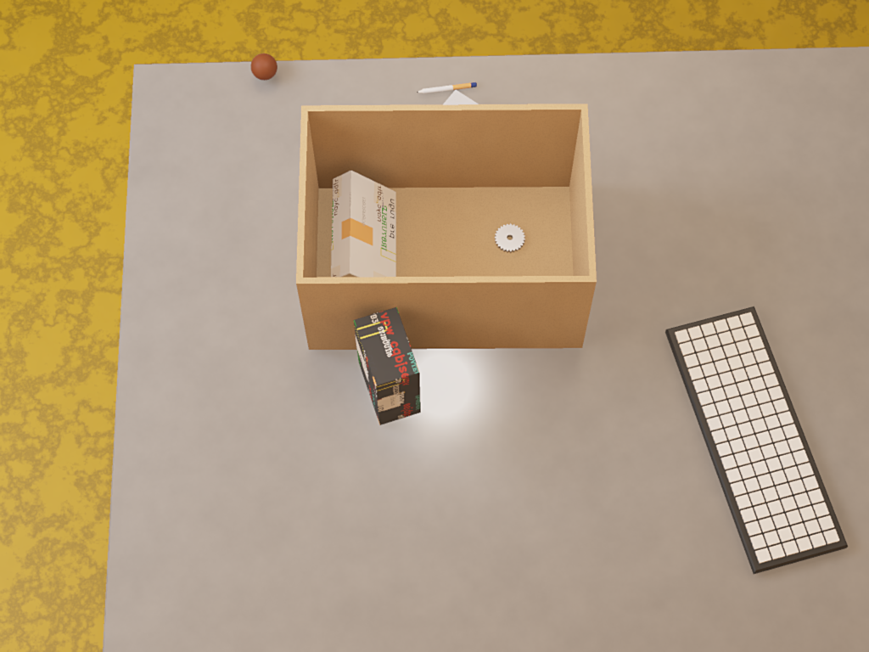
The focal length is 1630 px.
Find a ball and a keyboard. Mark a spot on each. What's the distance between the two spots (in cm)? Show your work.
Ball: pixel (264, 66), depth ≈ 240.2 cm
Keyboard: pixel (755, 441), depth ≈ 219.1 cm
Offset across the image ≈ 86.8 cm
Depth offset = 240.2 - 219.1 = 21.1 cm
Total distance = √(offset across the image² + depth offset²) = √(86.8² + 21.1²) = 89.3 cm
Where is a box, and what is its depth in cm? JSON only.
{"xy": [388, 366], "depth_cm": 209.2}
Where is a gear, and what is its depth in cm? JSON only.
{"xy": [507, 243], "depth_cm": 231.6}
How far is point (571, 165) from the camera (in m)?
2.303
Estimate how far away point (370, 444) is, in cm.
220.8
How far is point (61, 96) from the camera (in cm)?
324.9
